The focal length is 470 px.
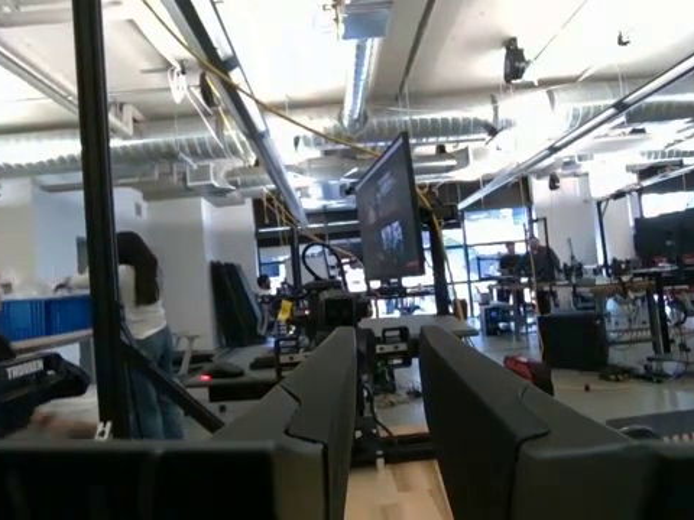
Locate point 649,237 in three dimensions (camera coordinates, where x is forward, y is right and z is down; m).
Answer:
(4.106, 2.686, -0.198)

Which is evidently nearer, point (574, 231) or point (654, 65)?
point (654, 65)

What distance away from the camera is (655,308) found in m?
4.143

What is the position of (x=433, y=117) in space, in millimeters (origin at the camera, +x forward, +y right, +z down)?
(4262, 784, -1295)

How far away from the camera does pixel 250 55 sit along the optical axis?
3.437 m

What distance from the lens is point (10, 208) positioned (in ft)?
15.068

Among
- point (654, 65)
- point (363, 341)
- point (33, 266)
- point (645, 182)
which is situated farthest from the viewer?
point (645, 182)

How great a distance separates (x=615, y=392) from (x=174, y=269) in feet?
14.607

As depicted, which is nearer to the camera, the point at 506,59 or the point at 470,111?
the point at 506,59

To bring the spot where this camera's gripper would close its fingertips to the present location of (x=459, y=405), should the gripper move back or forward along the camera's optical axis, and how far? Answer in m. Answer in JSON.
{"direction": "back", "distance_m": 0.027}

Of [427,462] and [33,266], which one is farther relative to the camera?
[33,266]

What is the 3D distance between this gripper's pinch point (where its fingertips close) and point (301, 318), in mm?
575

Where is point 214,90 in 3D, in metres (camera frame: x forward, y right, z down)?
(3.521, -0.993, -1.276)

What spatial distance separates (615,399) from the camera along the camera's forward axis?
11.256ft

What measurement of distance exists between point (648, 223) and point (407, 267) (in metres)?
3.829

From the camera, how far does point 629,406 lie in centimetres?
323.0

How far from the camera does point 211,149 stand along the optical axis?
4639 mm

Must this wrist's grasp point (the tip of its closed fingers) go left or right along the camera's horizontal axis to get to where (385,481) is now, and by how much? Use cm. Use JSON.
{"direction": "right", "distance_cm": 4.5}

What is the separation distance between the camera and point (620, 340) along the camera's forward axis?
4.616 metres

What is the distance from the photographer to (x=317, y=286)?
70.0cm

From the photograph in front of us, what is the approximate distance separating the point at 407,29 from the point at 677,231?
9.317 feet

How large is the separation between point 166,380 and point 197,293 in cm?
465.3

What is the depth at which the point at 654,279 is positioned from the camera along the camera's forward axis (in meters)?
4.073

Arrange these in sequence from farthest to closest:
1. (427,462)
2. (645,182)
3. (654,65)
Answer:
(645,182), (654,65), (427,462)

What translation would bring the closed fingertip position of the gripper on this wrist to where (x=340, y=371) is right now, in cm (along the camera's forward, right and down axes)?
(-2.9, -1.2, 0.0)

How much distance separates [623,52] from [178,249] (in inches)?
185.79

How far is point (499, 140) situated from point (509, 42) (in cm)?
130.5
